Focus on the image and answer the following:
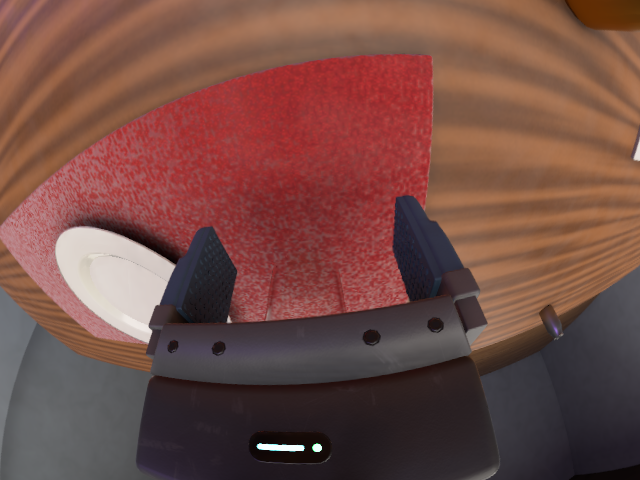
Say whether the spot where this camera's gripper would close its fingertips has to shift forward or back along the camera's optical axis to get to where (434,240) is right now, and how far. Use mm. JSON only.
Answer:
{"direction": "back", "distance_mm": 43}

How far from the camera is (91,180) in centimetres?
14.1

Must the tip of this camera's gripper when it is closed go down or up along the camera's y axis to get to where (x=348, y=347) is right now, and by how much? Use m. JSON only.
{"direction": "down", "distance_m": 0.028}

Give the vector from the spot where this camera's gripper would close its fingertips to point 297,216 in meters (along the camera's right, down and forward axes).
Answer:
(-0.010, -0.017, 0.051)

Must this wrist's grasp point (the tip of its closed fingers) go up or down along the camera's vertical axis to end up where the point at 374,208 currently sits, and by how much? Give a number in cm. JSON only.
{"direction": "up", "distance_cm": 2.3}

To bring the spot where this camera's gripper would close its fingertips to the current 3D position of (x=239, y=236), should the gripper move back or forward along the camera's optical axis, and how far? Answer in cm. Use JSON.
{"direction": "forward", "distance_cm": 6.2}

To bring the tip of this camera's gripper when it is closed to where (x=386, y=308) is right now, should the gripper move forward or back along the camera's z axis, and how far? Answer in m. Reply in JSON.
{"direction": "back", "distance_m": 0.066}

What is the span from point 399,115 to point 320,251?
0.125 m

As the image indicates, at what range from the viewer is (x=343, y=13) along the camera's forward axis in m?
0.096

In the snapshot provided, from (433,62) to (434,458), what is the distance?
182 millimetres

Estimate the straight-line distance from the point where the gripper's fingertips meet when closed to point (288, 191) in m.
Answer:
0.051

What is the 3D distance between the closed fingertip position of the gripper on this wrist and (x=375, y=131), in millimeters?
79

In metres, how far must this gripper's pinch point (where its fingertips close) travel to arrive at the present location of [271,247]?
0.079

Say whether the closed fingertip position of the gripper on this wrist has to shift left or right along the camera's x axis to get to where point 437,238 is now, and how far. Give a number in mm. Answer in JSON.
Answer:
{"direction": "right", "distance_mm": 53}

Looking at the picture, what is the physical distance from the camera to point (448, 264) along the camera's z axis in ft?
0.260

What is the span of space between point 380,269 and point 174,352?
19.6cm

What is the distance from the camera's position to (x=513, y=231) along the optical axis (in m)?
0.215

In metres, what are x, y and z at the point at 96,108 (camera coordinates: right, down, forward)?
(-0.167, -0.098, 0.110)

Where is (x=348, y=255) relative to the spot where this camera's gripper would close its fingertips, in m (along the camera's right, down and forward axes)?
(0.032, 0.015, 0.082)

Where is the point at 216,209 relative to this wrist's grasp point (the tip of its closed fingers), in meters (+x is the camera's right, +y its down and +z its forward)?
(-0.071, -0.022, 0.043)
